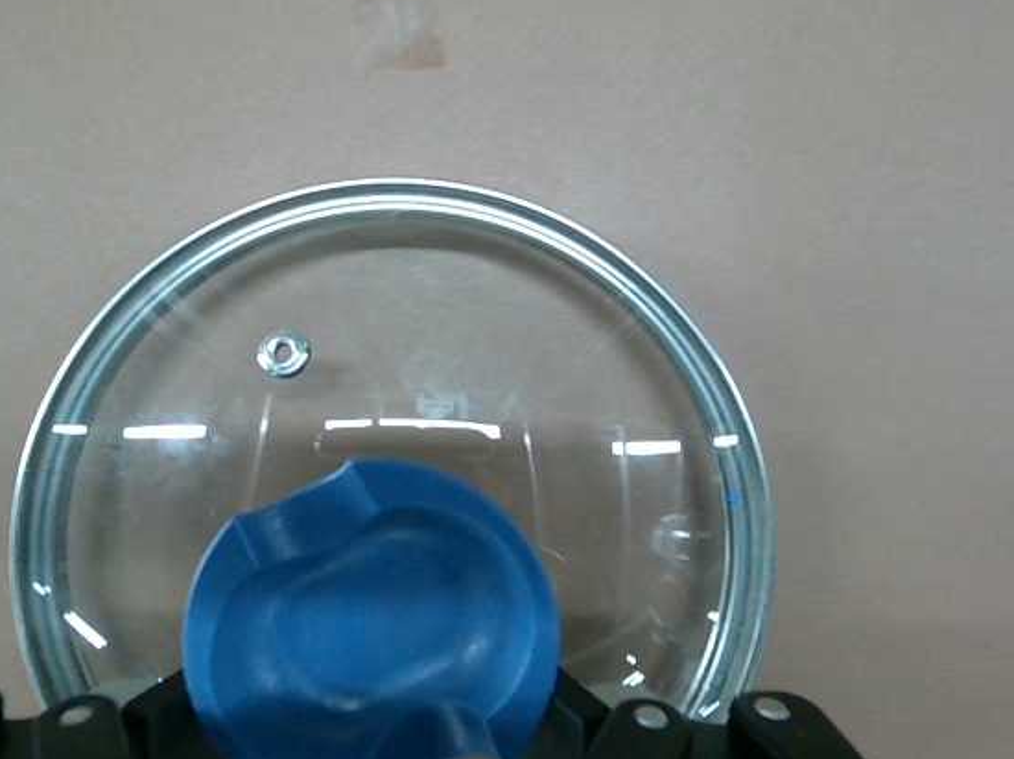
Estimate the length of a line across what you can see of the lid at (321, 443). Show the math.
Real span ≈ 17.8 cm
Edge pixels: (30, 436), (758, 454)
Apparent span = sqrt((758 - 30)^2 + (454 - 436)^2) = 728 px
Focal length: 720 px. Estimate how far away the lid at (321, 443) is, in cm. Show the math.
Distance = focal length * real span / apparent span = 720 * 17.8 / 728 = 17.6 cm
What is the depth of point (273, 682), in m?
0.11
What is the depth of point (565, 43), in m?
0.18
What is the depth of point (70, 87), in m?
0.18
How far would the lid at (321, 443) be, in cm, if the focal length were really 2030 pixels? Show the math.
Distance = focal length * real span / apparent span = 2030 * 17.8 / 728 = 49.6 cm
